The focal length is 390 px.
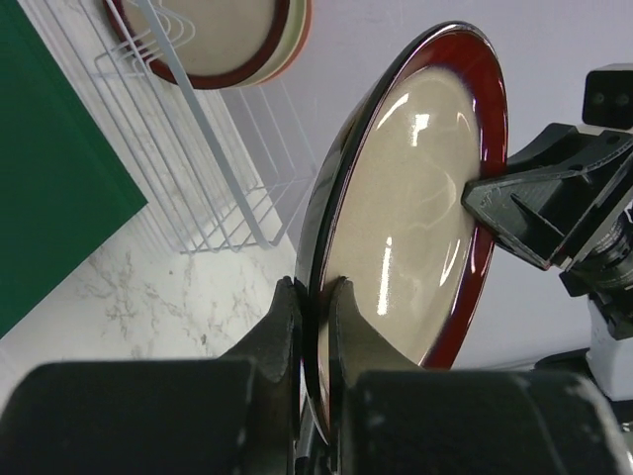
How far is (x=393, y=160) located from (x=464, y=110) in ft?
0.234

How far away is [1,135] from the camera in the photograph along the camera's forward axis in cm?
23.6

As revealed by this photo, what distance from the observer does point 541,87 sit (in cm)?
64.6

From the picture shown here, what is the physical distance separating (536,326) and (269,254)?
62.3 centimetres

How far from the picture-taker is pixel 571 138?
0.922 feet

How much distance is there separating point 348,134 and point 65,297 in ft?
0.897

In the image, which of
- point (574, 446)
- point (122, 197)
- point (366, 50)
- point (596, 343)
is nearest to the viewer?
point (574, 446)

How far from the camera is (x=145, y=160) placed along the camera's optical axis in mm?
422

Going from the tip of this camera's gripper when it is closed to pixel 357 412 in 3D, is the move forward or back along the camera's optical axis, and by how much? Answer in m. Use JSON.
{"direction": "back", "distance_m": 0.116}

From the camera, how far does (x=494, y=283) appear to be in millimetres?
824

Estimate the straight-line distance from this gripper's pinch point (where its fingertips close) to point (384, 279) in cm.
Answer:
5.7

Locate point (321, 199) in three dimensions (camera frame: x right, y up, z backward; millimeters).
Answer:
(0, 12, -118)

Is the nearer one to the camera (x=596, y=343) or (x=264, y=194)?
(x=596, y=343)

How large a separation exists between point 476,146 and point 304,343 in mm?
207

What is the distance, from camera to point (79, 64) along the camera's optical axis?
1.212ft

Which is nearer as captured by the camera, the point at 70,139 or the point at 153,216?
the point at 70,139

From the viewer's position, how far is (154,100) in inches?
18.51

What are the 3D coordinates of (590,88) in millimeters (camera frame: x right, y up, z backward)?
(202, 113, -288)

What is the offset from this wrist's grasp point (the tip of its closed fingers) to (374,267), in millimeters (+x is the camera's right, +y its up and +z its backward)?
(26, 5, -36)

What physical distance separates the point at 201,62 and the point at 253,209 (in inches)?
8.91

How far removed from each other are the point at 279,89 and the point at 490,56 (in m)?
0.569

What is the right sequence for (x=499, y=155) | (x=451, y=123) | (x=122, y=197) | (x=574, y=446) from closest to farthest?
(x=574, y=446) → (x=451, y=123) → (x=499, y=155) → (x=122, y=197)

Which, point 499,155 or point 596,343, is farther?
point 596,343

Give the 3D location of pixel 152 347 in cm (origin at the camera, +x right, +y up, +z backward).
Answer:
(-15.6, -10.0, -35.4)

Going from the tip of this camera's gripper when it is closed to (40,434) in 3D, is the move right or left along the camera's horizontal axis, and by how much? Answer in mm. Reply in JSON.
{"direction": "left", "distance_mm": 21}

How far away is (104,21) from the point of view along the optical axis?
1.393ft

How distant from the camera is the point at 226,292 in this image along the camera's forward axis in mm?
499
